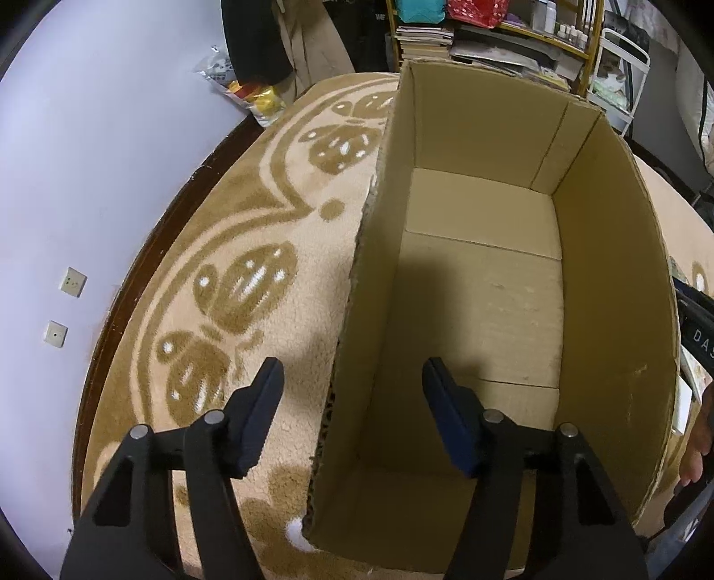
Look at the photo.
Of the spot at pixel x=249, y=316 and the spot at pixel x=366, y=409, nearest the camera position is the spot at pixel x=366, y=409.
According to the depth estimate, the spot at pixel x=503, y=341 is 167 mm from the camera.
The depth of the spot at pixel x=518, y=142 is 158 mm.
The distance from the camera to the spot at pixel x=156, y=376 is 216 mm.
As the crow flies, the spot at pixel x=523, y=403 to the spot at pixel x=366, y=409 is 108 mm.
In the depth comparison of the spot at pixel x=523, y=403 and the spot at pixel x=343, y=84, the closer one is the spot at pixel x=523, y=403.
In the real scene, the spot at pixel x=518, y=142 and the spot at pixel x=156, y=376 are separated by 382 mm, point to point.
